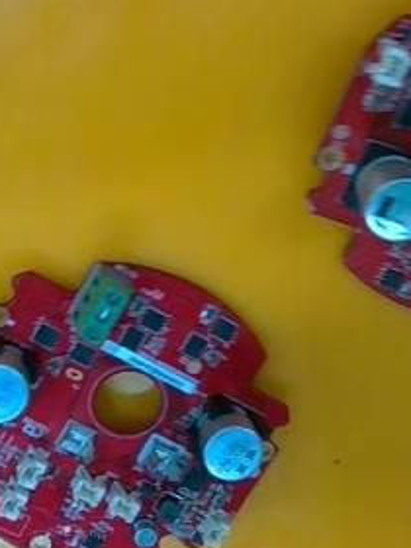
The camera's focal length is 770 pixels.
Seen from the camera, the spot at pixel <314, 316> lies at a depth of 0.21 m.
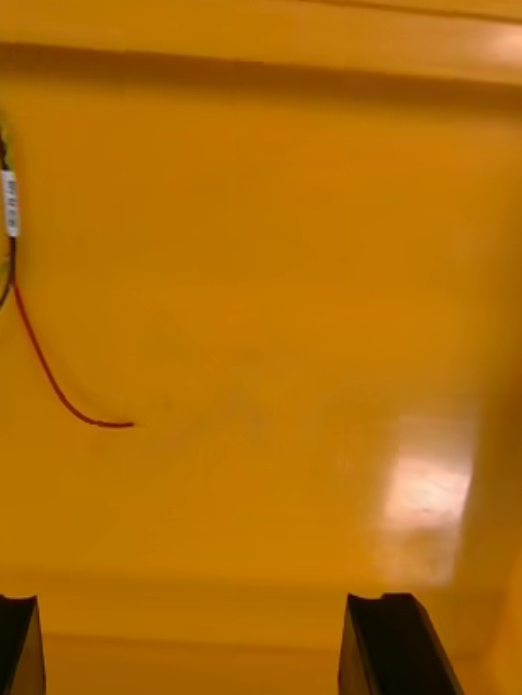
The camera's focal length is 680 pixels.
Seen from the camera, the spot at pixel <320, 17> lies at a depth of 0.16 m.
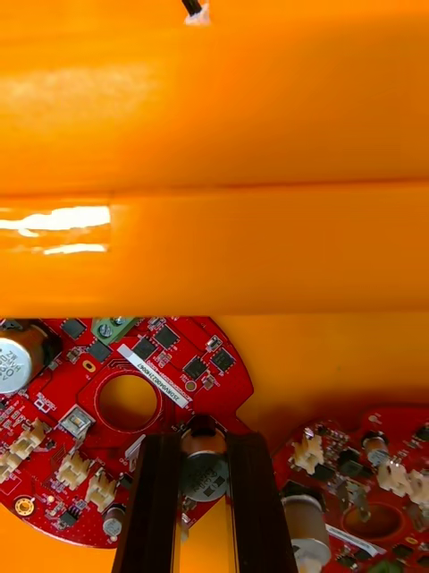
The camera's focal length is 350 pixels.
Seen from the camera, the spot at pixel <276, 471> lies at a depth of 0.12 m.
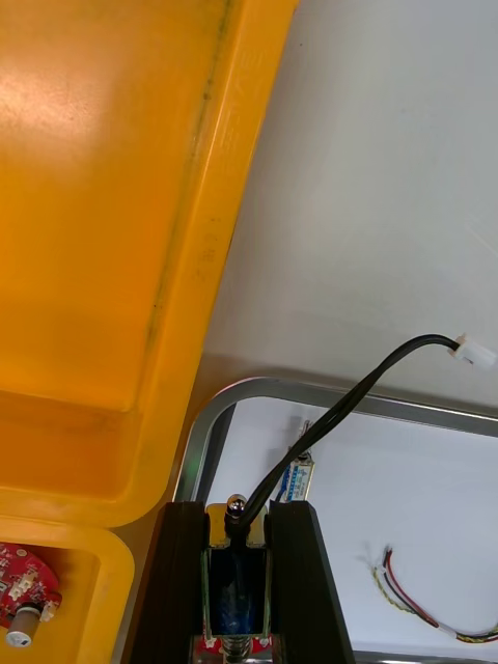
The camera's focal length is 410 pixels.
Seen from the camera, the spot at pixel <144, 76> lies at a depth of 0.19 m.
